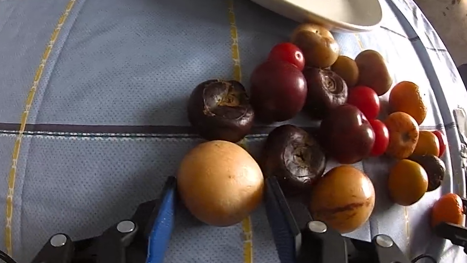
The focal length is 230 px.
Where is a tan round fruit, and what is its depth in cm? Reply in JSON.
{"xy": [220, 180], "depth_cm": 10.4}
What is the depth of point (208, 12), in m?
0.189
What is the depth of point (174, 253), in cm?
11.4
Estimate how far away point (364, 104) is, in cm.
15.6
